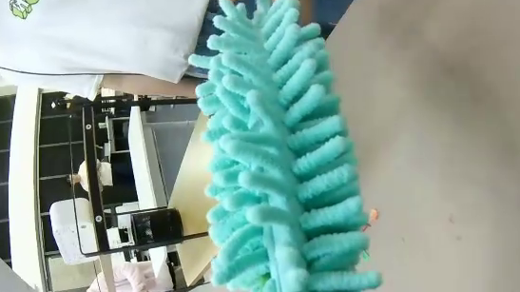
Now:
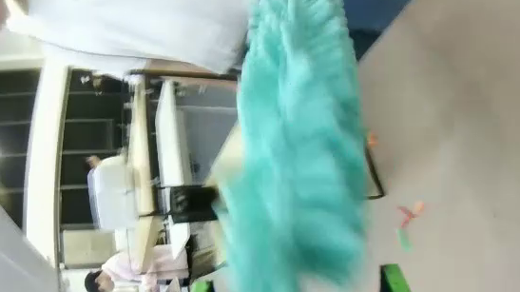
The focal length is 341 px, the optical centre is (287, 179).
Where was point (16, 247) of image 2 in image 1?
[3, 279]
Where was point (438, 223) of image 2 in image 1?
[395, 231]
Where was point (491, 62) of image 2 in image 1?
[435, 59]
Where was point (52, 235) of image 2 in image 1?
[38, 263]
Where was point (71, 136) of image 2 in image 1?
[47, 161]
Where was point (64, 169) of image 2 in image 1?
[42, 196]
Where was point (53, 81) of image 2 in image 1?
[26, 107]
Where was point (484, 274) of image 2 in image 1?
[446, 282]
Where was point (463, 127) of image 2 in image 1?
[411, 131]
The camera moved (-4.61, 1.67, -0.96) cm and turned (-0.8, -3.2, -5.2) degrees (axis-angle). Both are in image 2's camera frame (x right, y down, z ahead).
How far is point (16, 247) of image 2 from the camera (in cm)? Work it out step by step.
Same point in image 1: (3, 279)
Lens distortion: too large to triangulate
Estimated depth ≈ 320.9 cm
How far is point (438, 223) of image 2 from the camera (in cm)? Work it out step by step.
Same point in image 1: (395, 231)
Lens distortion: too large to triangulate
Estimated depth ≈ 42.2 cm
